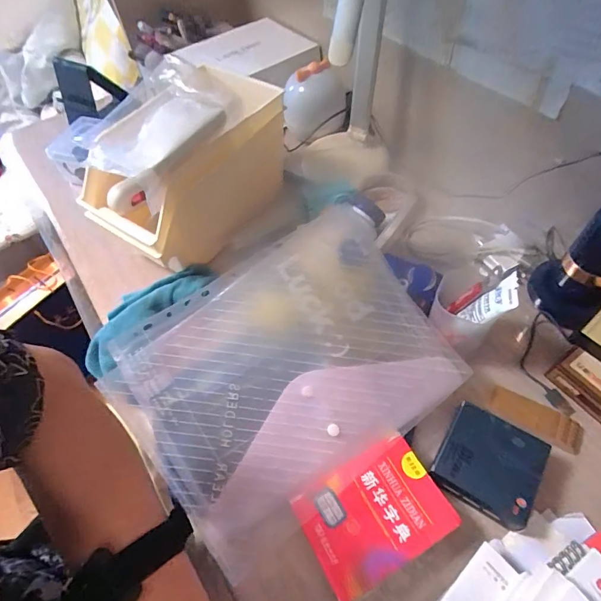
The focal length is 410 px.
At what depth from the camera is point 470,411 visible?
1.422ft

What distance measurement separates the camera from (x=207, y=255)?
595 millimetres

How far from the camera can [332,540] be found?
38.3cm

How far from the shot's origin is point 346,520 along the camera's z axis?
1.289 feet

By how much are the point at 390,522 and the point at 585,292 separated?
0.360m

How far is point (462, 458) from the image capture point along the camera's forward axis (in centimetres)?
41.4

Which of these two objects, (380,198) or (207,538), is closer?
(207,538)

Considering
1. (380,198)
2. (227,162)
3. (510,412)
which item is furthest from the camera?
(380,198)

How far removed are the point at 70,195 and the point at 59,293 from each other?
1.441 feet

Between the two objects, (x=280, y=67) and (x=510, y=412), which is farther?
(x=280, y=67)

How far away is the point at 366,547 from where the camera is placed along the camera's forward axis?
37.8cm

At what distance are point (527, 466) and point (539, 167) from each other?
353mm

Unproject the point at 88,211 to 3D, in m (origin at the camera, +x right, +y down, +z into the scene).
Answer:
(-0.292, -0.123, 0.565)

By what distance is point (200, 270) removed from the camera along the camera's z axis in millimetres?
576

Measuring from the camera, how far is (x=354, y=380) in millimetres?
435

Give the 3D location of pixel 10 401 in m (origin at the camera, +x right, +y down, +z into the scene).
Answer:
(-0.161, 0.056, 0.227)

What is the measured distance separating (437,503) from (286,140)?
0.632 m

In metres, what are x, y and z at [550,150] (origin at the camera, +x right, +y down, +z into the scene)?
(0.303, -0.182, 0.497)

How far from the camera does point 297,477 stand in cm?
41.5

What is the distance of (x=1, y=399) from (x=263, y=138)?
470 millimetres

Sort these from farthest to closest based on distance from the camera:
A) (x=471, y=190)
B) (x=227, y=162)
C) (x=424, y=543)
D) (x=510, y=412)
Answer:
(x=471, y=190)
(x=227, y=162)
(x=510, y=412)
(x=424, y=543)

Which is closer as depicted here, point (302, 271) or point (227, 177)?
point (302, 271)

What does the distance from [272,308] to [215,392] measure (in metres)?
0.107
